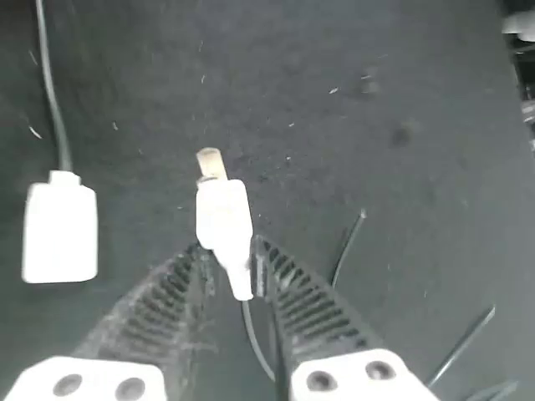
1. Let me know the depth of the plug seen at 60,217.
0.191m.
2. How long would the plug seen at 60,217 be if I held it up to a ruler?
0.057m.
